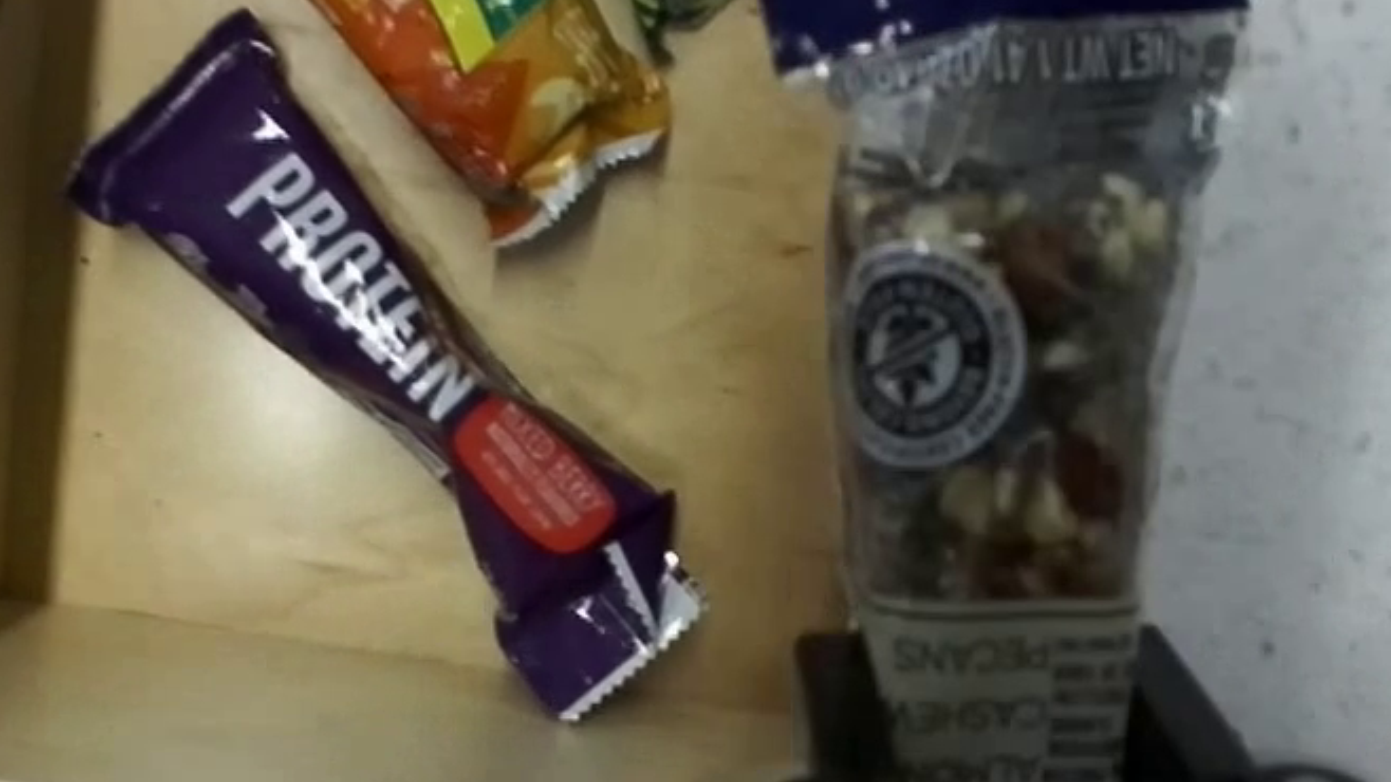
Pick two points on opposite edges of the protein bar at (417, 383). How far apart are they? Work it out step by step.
Actual span ≈ 14.8 cm
Edge pixels: (149, 94), (665, 651)
Span in the image = √((665 − 149)² + (651 − 94)²) = 759 px
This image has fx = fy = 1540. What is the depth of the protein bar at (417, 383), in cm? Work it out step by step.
Distance from the camera = focal length × actual span ÷ span in the image = 1540 × 14.8 ÷ 759 = 30.0 cm
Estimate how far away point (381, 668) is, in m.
0.334
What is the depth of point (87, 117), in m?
0.308
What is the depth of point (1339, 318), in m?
0.183
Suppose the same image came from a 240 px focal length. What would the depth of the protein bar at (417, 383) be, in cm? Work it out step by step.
Distance from the camera = focal length × actual span ÷ span in the image = 240 × 14.8 ÷ 759 = 4.7 cm
